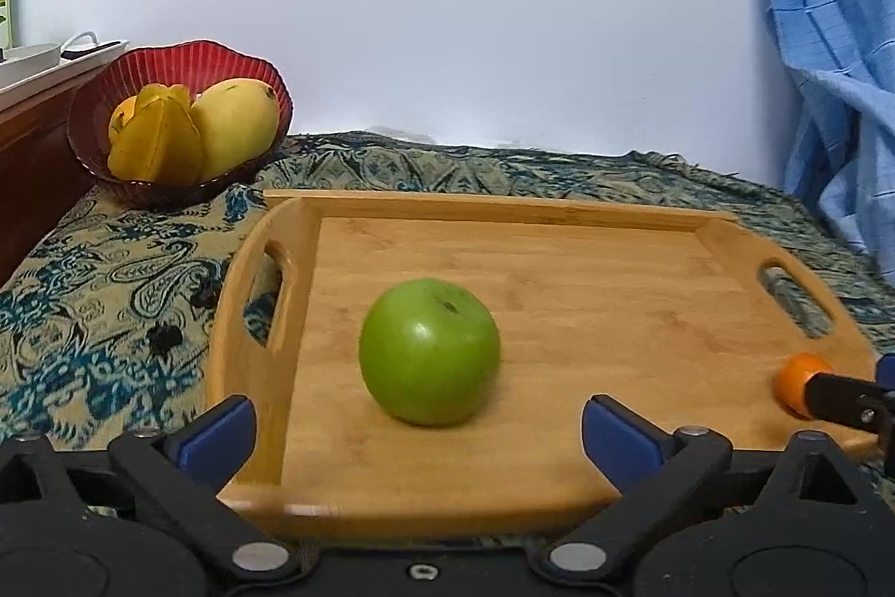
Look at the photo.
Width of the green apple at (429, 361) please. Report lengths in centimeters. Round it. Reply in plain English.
Width-wise, the green apple at (429, 361) comes in at 6 centimeters.
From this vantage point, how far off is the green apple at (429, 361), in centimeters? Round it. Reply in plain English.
The green apple at (429, 361) lies at roughly 21 centimeters from the camera.
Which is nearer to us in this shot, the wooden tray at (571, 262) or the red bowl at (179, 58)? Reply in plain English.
Of the red bowl at (179, 58) and the wooden tray at (571, 262), the one nearer the lens is the wooden tray.
